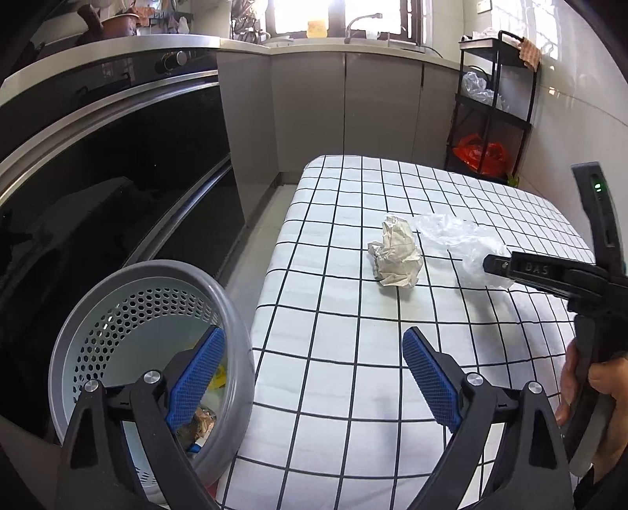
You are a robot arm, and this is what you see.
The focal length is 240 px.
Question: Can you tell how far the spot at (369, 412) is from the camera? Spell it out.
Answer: Fifteen centimetres

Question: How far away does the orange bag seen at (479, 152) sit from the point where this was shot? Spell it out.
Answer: Sixty-nine centimetres

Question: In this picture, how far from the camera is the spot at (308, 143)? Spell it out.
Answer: One hundred twelve centimetres

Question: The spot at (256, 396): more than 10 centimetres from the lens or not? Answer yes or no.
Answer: Yes

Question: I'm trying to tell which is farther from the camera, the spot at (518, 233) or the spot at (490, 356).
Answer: The spot at (518, 233)

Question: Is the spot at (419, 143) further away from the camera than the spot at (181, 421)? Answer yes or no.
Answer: Yes

